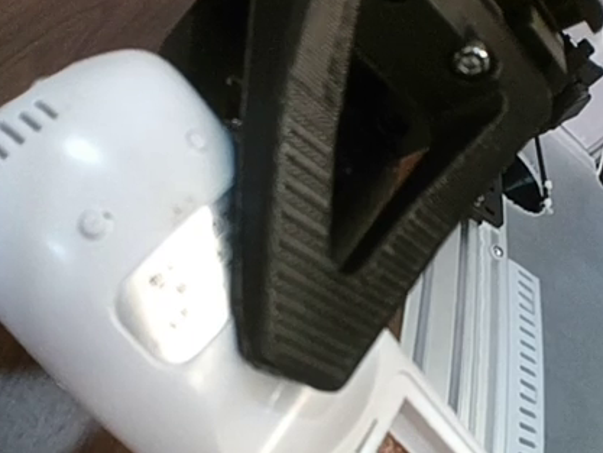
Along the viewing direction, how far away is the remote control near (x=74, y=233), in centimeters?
Looks like 5.2 centimeters.
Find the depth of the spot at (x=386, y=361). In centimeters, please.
Approximately 7.5 centimeters.
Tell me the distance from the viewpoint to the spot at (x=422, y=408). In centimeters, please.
Its depth is about 7.9 centimeters.
